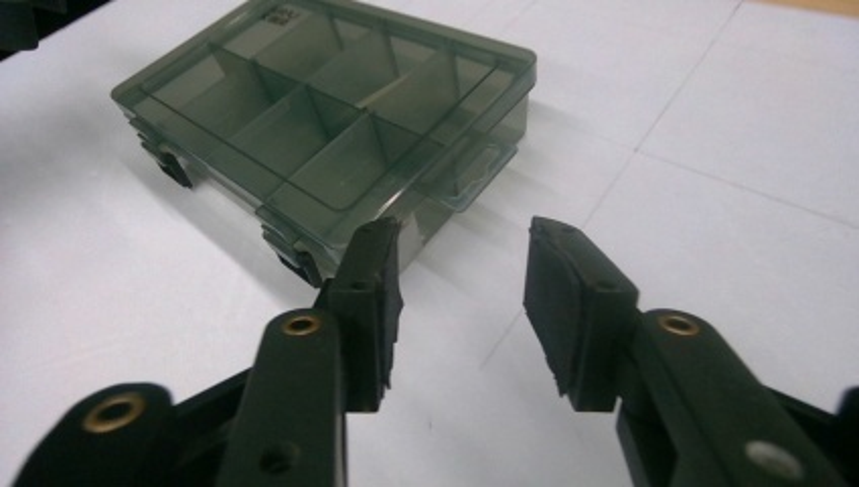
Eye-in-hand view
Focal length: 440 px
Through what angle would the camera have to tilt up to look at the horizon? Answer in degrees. Roughly 55 deg
